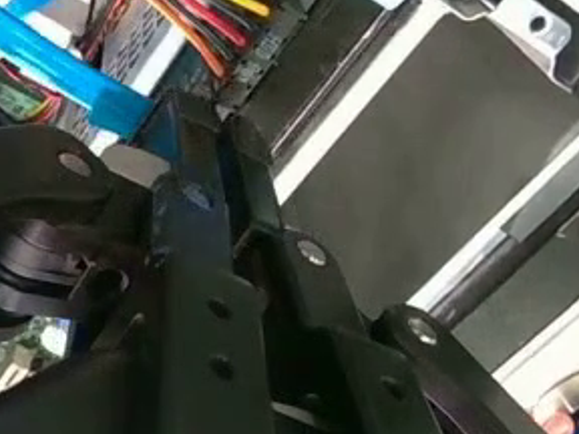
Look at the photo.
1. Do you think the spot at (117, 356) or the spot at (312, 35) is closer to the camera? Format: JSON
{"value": "spot at (117, 356)"}
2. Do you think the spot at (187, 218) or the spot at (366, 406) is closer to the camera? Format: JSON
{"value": "spot at (366, 406)"}
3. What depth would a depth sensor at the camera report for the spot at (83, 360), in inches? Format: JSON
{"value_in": 3}
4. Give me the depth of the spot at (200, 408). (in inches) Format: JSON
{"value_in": 3}
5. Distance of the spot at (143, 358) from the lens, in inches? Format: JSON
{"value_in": 3}
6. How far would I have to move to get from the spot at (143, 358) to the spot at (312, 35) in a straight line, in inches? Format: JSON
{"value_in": 4}
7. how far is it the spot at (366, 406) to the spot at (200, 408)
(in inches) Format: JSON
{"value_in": 1}
